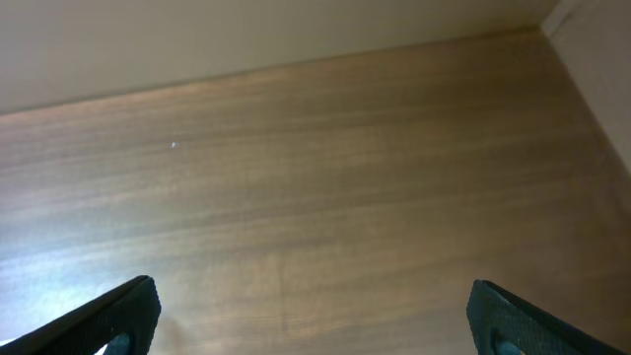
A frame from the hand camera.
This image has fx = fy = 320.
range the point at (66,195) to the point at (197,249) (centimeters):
20.5
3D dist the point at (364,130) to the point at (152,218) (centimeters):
31.6
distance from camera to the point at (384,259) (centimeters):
39.8
